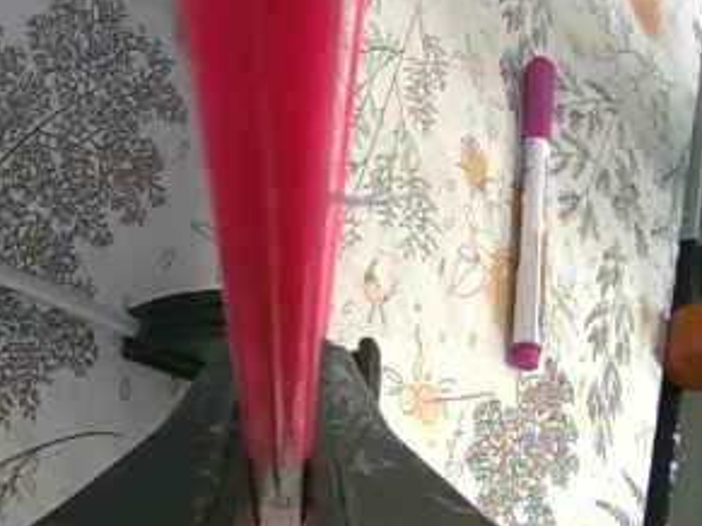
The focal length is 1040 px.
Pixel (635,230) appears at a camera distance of 498 mm.
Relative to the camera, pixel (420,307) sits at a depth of 350 mm.
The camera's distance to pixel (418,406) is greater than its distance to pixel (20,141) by 95 mm.
